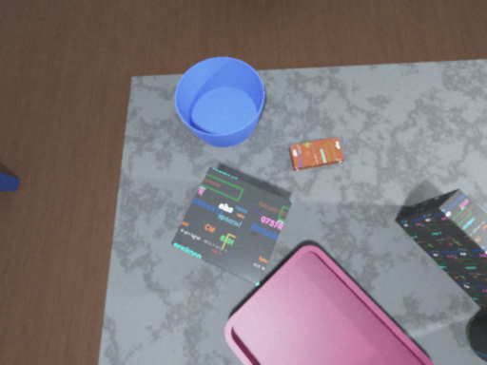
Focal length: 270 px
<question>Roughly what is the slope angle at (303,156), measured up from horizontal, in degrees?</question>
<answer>0</answer>
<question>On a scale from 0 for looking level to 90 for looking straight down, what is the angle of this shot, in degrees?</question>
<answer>73</answer>
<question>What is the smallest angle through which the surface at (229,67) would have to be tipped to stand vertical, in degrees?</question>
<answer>8</answer>
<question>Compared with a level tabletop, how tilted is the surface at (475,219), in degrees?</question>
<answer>0</answer>
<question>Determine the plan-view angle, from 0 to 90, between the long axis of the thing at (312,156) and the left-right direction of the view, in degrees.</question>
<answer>10</answer>
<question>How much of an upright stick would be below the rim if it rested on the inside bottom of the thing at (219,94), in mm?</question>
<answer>68</answer>
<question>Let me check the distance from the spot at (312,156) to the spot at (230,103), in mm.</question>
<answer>190</answer>
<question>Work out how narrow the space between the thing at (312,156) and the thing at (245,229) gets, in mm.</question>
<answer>75</answer>
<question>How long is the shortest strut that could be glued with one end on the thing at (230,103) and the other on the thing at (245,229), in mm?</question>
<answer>58</answer>
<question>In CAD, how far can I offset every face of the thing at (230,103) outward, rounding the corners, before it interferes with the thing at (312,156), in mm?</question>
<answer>71</answer>
